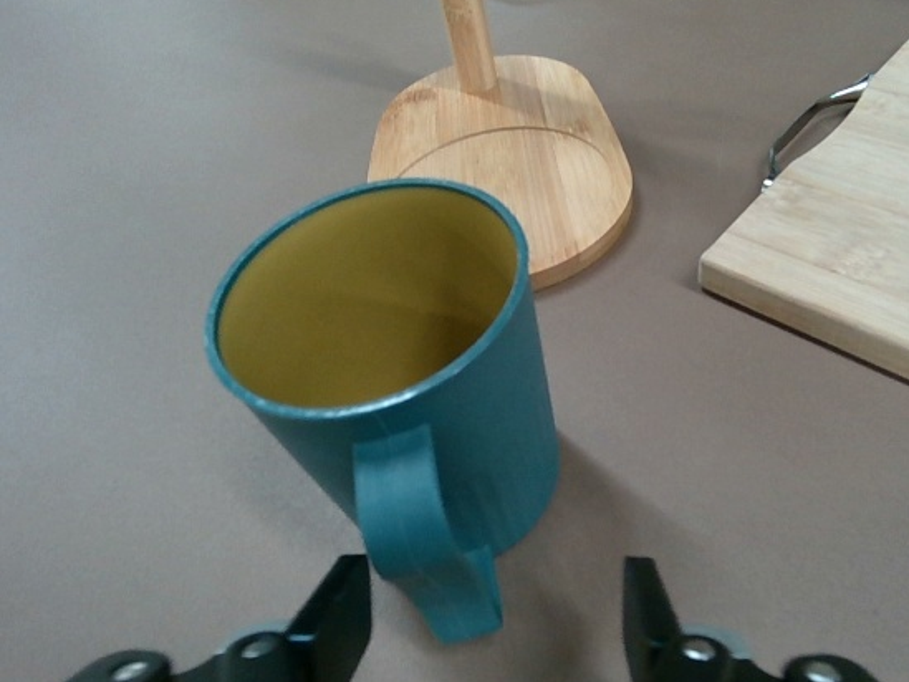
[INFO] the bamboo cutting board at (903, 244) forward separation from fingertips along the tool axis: 0.097 m
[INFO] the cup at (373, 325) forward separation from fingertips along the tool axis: 0.061 m
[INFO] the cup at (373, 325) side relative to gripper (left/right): left
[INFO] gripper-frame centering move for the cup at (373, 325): left 0.045 m; up 0.071 m
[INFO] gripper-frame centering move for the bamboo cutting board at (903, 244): right 0.155 m; up 0.102 m
